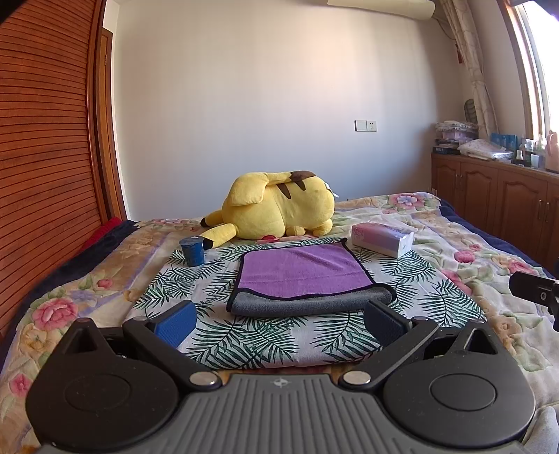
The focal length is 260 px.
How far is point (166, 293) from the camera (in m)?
0.53
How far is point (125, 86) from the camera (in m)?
1.50
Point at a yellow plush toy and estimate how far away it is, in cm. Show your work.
Pixel: (262, 204)
Endpoints: (262, 172), (269, 235)
Apparent size = √((269 - 262)² + (235 - 172)²) = 63 px
Real size ≈ 21.4 cm
Depth = focal length · real size / apparent size = 260 · 21.4 / 63 = 88.3 cm
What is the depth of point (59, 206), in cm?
61.1
